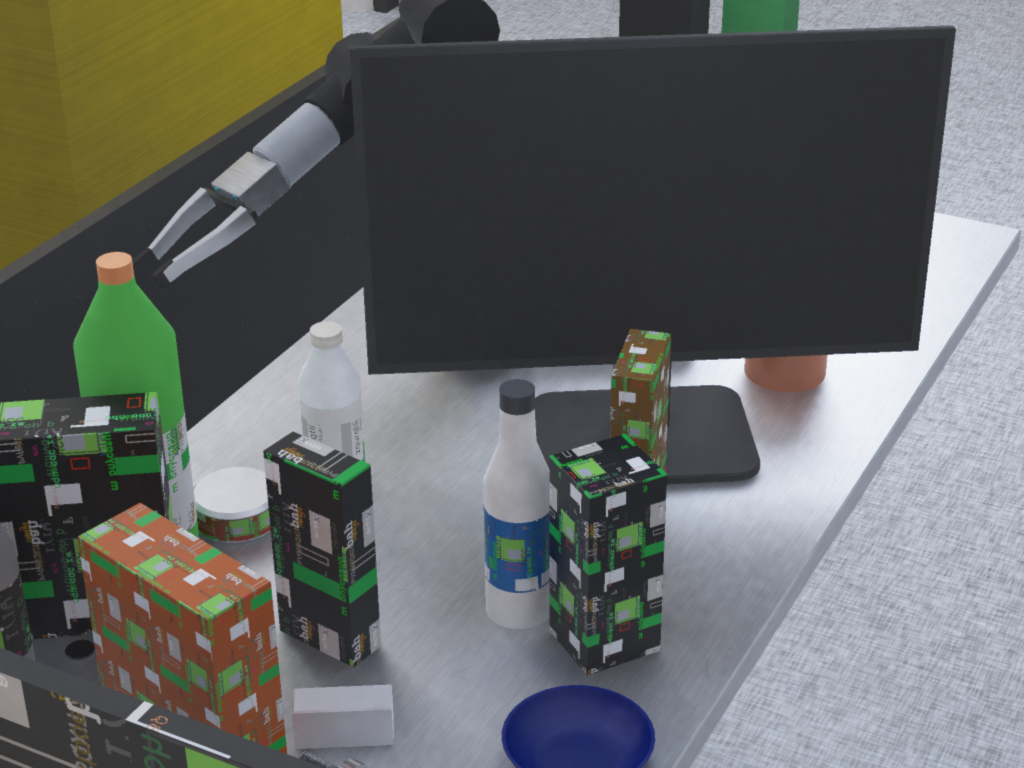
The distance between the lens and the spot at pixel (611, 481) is 5.1 ft.
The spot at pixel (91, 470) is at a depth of 5.3 ft.
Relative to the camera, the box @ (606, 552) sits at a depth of 5.2 ft.
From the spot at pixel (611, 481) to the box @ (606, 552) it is 0.2 ft.
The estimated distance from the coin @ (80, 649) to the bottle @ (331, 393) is 1.1 ft.
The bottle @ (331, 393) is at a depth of 5.9 ft.
